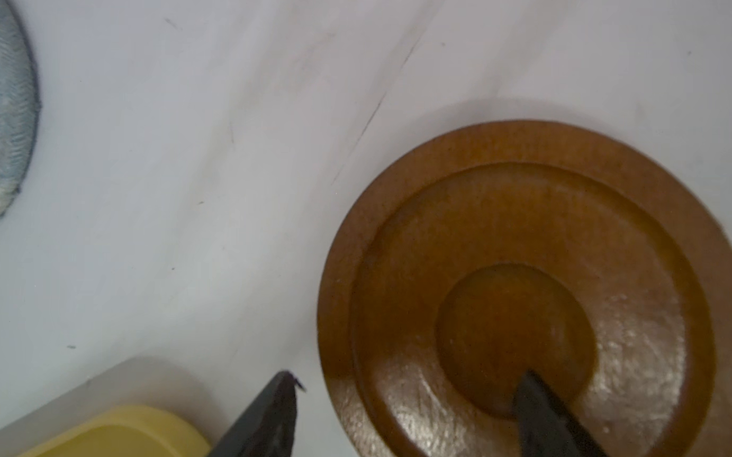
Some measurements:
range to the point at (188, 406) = 14.4 cm
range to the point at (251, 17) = 10.9 cm
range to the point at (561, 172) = 8.3 cm
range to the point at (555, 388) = 9.6 cm
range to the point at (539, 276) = 9.3 cm
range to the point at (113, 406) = 15.6 cm
